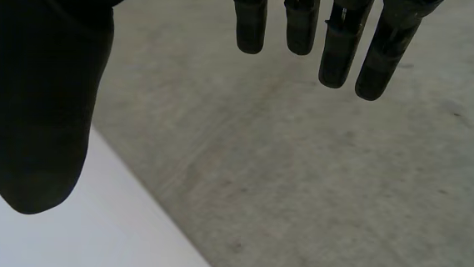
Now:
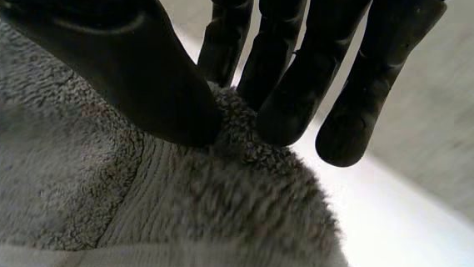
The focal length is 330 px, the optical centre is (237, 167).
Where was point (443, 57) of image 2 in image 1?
[315, 234]
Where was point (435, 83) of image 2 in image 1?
[306, 253]
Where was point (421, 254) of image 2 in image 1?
out of view
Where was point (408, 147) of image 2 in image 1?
out of view
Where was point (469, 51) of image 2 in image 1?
[334, 235]
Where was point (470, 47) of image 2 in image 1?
[335, 233]
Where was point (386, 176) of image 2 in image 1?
out of view
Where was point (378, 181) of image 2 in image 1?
out of view
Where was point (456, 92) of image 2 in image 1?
[320, 266]
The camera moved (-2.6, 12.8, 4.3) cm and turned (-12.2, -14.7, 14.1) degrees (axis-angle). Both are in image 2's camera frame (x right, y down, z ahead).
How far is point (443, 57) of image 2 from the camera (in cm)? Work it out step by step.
Match in image 1: (315, 234)
Lens distortion: small
With the camera's turn undone = (315, 234) rotated by (12.2, 14.7, -14.1) degrees = (417, 133)
Shift in y = 133 - 57 = 76 px
Pixels from centre = 133 - 167 = -34 px
Depth = (focal length × move down - pixels from centre × move ahead) / shift = (330 × 12.8 - (-34) × 4.3) / 76 = (4224 - (-146.2)) / 76 = 4370.2 / 76 = 57.5 cm
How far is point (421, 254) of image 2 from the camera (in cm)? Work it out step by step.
Match in image 1: out of view, so can't triangulate
Estimated depth ≈ 38.6 cm
